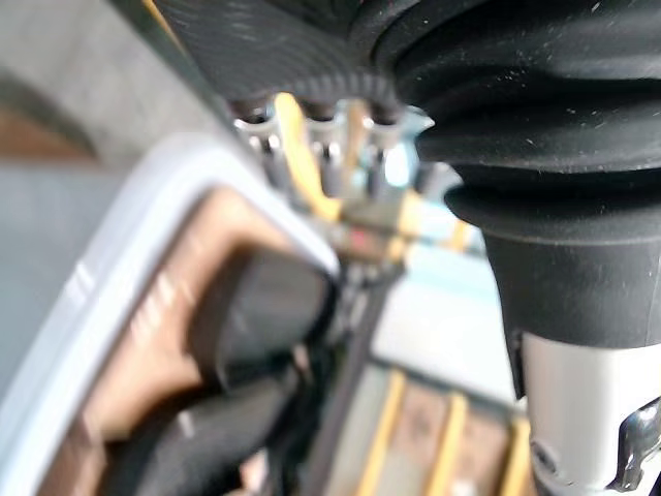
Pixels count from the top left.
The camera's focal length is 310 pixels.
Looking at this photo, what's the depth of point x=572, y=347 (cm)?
6.4 centimetres
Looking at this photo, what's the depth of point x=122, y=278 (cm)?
21.7 centimetres
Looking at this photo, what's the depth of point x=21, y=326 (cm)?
21.8 centimetres
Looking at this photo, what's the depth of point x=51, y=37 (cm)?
52.1 centimetres
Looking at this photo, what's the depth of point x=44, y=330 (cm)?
19.9 centimetres
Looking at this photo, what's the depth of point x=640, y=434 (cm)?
8.4 centimetres
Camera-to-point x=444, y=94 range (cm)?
6.4 centimetres
